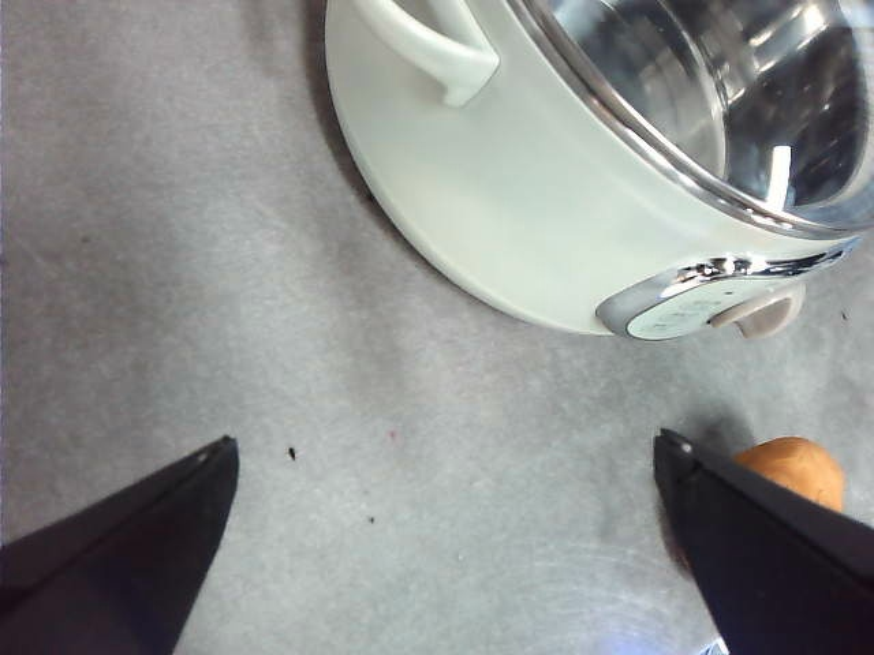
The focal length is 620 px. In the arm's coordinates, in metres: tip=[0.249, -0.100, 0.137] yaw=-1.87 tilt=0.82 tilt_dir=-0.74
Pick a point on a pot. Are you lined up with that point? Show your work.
Pot: pixel (519, 204)
Going straight down, the gripper lands at: (307, 507)
Offset right in the image ≈ 0.047 m
Offset up in the image ≈ 0.096 m
Image right, in the arm's axes = (cos(yaw), sin(yaw)) = (cos(-1.87), sin(-1.87)) = (-0.295, -0.956)
Image up, in the arm's axes = (-sin(yaw), cos(yaw)) = (0.956, -0.295)
Move = offset right · image right + offset up · image up = 0.047 · (-0.295, -0.956) + 0.096 · (0.956, -0.295) = (0.078, -0.073) m
Goal = tip + move = (0.249, -0.100) + (0.078, -0.073) = (0.327, -0.173) m
Length of the move = √(0.078² + (-0.073)²) = 0.107 m
Lined up (within 0.02 m)? 0.107 ≥ 0.02, so no
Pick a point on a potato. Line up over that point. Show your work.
Potato: pixel (785, 470)
Going straight down, the gripper lands at: (307, 507)
Offset right in the image ≈ 0.231 m
Offset up in the image ≈ 0.021 m
Image right, in the arm's axes = (cos(yaw), sin(yaw)) = (cos(-1.87), sin(-1.87)) = (-0.295, -0.956)
Image up, in the arm's axes = (-sin(yaw), cos(yaw)) = (0.956, -0.295)
Move = offset right · image right + offset up · image up = 0.231 · (-0.295, -0.956) + 0.021 · (0.956, -0.295) = (-0.048, -0.227) m
Goal = tip + move = (0.249, -0.100) + (-0.048, -0.227) = (0.201, -0.327) m
Length of the move = √((-0.048)² + (-0.227)²) = 0.232 m
Lined up already (within 0.02 m)? 0.232 ≥ 0.02, so no
